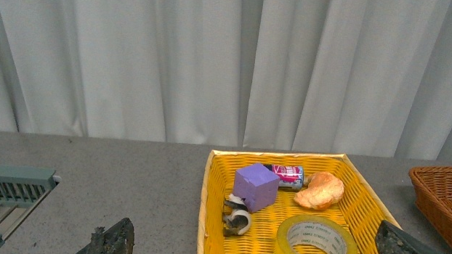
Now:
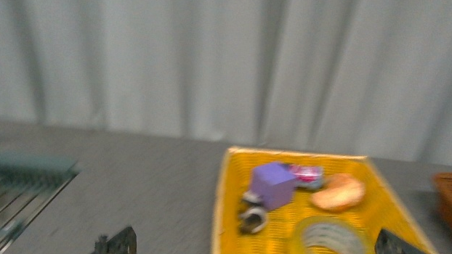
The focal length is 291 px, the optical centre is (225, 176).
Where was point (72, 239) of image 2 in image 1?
[55, 249]
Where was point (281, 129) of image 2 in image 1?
[263, 130]
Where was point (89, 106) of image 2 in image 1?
[68, 113]
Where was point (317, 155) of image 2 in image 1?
[299, 155]
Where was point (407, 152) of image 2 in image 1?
[385, 149]
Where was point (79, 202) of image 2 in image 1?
[61, 212]
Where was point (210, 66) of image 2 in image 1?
[190, 69]
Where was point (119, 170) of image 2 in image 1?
[101, 177]
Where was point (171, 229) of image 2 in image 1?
[157, 235]
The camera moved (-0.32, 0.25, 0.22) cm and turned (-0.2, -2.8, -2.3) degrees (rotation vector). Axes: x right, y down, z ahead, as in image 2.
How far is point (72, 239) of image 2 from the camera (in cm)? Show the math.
Same point in image 1: (55, 249)
Lens distortion: small
Corrected for the turn = (55, 249) rotated by (0.2, 2.8, 2.3) degrees = (71, 240)
Disparity in x = 71 - 72 = -1 px, too small to triangulate
Estimated depth ≈ 46.0 cm
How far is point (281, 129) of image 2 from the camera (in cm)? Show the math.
Same point in image 1: (263, 130)
Lens distortion: small
Corrected for the turn = (263, 130) rotated by (0.2, 2.8, 2.3) degrees = (279, 130)
Disparity in x = 279 - 281 = -2 px, too small to triangulate
Estimated depth ≈ 72.6 cm
